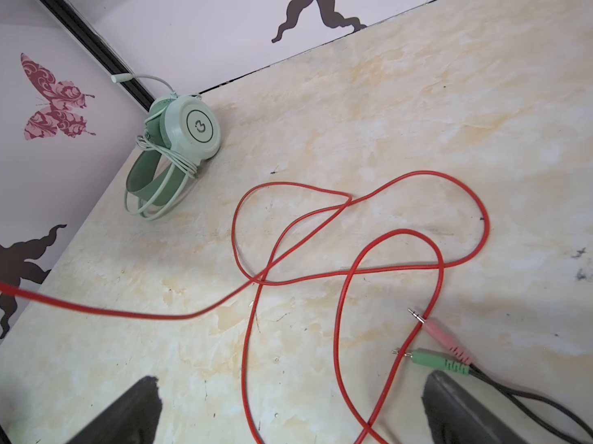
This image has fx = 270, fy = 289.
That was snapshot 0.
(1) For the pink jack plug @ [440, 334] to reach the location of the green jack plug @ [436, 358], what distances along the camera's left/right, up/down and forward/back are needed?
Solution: left by 0.2 inches, down by 0.5 inches, back by 0.2 inches
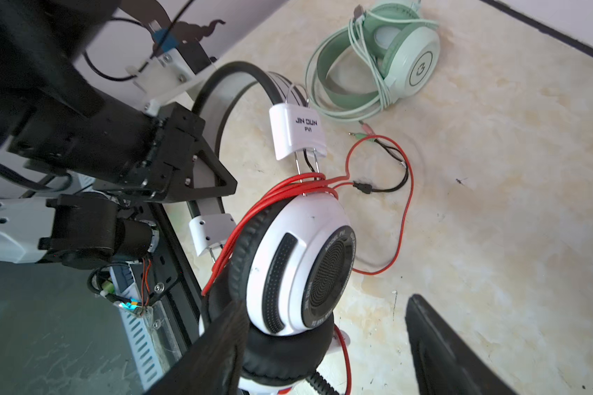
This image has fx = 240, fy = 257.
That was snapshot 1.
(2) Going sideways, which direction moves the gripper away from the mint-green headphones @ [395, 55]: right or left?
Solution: left
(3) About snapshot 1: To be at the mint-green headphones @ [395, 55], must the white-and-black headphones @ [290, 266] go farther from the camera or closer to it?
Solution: farther
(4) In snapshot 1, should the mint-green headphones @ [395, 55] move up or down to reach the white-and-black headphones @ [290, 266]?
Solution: down
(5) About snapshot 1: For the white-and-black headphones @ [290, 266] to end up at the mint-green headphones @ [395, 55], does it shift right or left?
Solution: right
